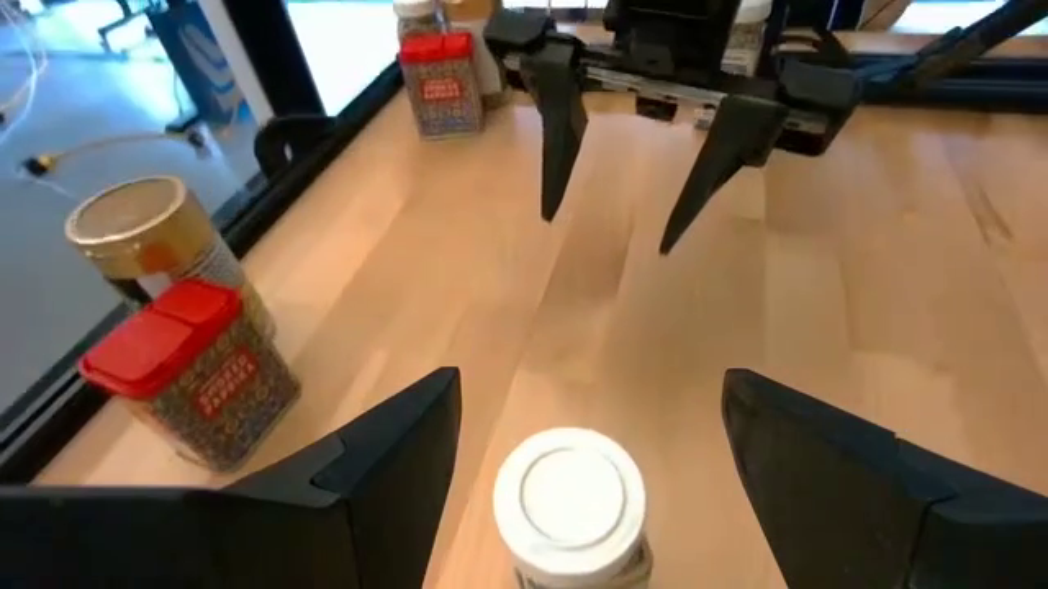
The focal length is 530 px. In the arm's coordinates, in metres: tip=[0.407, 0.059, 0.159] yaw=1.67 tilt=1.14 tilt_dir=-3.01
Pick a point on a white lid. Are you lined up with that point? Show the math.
White lid: at (569, 483)
Where the gripper would land if it went straight down: (582, 508)
Gap right in the picture ≈ -0.003 m
Gap up in the picture ≈ 0.008 m
Picture right, in the arm's axes = (cos(yaw), sin(yaw)) = (cos(1.67), sin(1.67)) = (-0.099, 0.995)
Picture up, in the arm's axes = (-sin(yaw), cos(yaw)) = (-0.995, -0.099)
Move = gap right × picture right + gap up × picture up = -0.003 × (-0.099, 0.995) + 0.008 × (-0.995, -0.099) = (-0.008, -0.004) m
Target = tip + move = (0.407, 0.059) + (-0.008, -0.004) = (0.399, 0.055) m
Distance to move = √((-0.008)² + (-0.004)²) = 0.009 m
Lined up (within 0.02 m)? 0.009 < 0.02, so yes
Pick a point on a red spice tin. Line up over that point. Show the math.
Red spice tin: at (187, 360)
Where the gripper would land if it went straight down: (582, 508)
Gap right in the picture ≈ -0.176 m
Gap up in the picture ≈ 0.090 m
Picture right, in the arm's axes = (cos(yaw), sin(yaw)) = (cos(1.67), sin(1.67)) = (-0.099, 0.995)
Picture up, in the arm's axes = (-sin(yaw), cos(yaw)) = (-0.995, -0.099)
Move = gap right × picture right + gap up × picture up = -0.176 × (-0.099, 0.995) + 0.090 × (-0.995, -0.099) = (-0.072, -0.184) m
Target = tip + move = (0.407, 0.059) + (-0.072, -0.184) = (0.335, -0.125) m
Distance to move = √((-0.072)² + (-0.184)²) = 0.198 m
Lined up before the move (within 0.02 m)? 0.198 ≥ 0.02, so no
